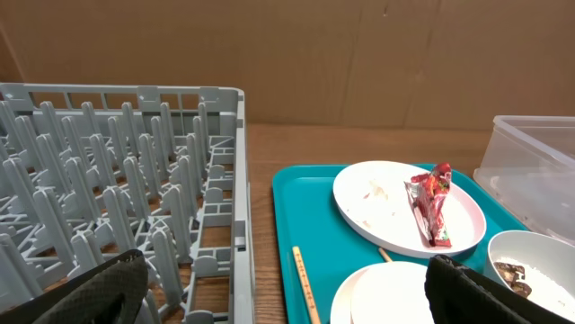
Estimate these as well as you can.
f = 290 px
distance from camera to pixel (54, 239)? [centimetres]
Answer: 25
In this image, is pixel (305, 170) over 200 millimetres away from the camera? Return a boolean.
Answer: true
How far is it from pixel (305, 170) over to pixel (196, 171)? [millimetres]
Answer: 164
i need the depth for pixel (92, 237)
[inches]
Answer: 8
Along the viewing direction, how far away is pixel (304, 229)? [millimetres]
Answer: 347
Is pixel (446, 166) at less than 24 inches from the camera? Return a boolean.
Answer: true
